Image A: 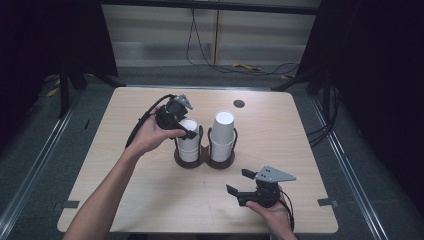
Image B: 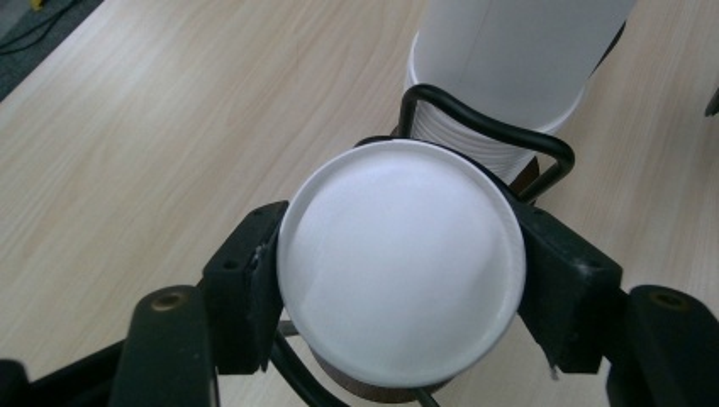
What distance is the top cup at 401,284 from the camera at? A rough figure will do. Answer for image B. 8 centimeters
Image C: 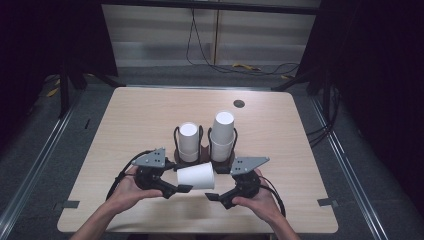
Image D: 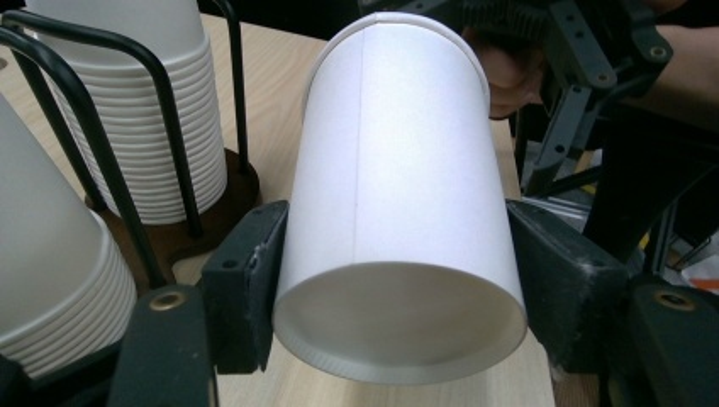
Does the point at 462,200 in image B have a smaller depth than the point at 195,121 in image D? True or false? true
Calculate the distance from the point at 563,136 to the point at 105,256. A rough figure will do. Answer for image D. 19 centimeters
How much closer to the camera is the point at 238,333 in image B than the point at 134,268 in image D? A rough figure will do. 13 centimeters
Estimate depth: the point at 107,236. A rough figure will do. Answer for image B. 25 centimeters
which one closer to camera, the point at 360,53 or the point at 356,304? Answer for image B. the point at 356,304
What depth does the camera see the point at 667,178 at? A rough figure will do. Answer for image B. 25 centimeters
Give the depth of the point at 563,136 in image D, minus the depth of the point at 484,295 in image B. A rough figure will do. 5 centimeters
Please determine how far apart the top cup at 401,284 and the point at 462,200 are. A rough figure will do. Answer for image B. 2 centimeters
